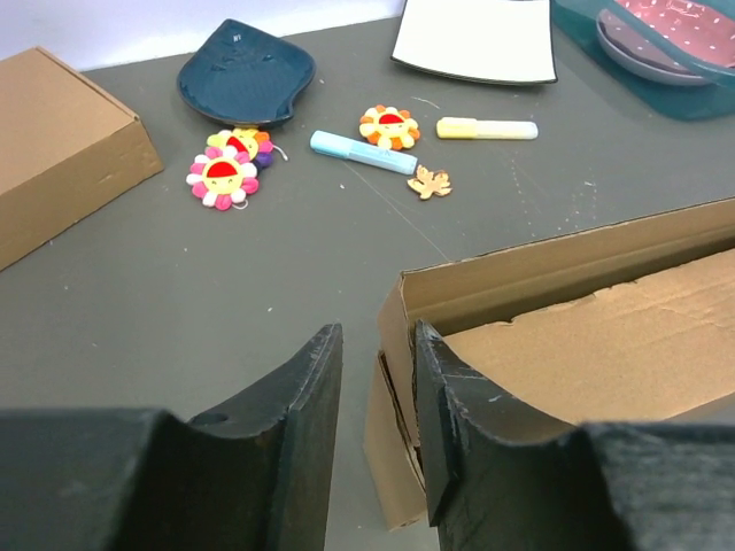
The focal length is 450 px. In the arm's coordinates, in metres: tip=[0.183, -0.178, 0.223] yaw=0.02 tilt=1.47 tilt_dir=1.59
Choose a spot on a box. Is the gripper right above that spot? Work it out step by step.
Box: pixel (75, 148)
Going straight down, the gripper lands at: (361, 469)
Error right in the picture ≈ -0.267 m
Error up in the picture ≈ 0.251 m
Picture right, in the arm's axes = (cos(yaw), sin(yaw)) = (cos(0.02), sin(0.02)) = (1.000, 0.020)
Picture up, in the arm's axes = (-sin(yaw), cos(yaw)) = (-0.020, 1.000)
Move = error right × picture right + error up × picture up = -0.267 × (1.000, 0.020) + 0.251 × (-0.020, 1.000) = (-0.272, 0.246) m
New position = tip + move = (0.183, -0.178) + (-0.272, 0.246) = (-0.089, 0.068) m
Distance to move = √((-0.272)² + 0.246²) = 0.367 m
Lined up (within 0.02 m)? 0.367 ≥ 0.02, so no
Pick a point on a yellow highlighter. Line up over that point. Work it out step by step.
Yellow highlighter: pixel (450, 126)
Going straight down, the gripper lands at: (361, 469)
Error right in the picture ≈ 0.093 m
Error up in the picture ≈ 0.365 m
Picture right, in the arm's axes = (cos(yaw), sin(yaw)) = (cos(0.02), sin(0.02)) = (1.000, 0.020)
Picture up, in the arm's axes = (-sin(yaw), cos(yaw)) = (-0.020, 1.000)
Move = error right × picture right + error up × picture up = 0.093 × (1.000, 0.020) + 0.365 × (-0.020, 1.000) = (0.086, 0.367) m
New position = tip + move = (0.183, -0.178) + (0.086, 0.367) = (0.269, 0.189) m
Distance to move = √(0.086² + 0.367²) = 0.377 m
Lined up already (within 0.02 m)? 0.377 ≥ 0.02, so no
